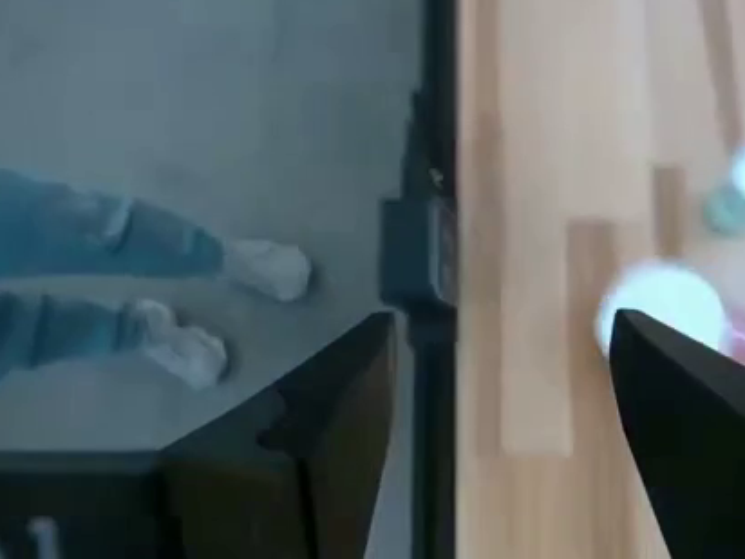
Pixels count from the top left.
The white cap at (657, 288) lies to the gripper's right.
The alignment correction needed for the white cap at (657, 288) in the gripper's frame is 2.6 in right and 1.5 in down.
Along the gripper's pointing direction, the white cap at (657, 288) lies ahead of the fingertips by 3.9 in.
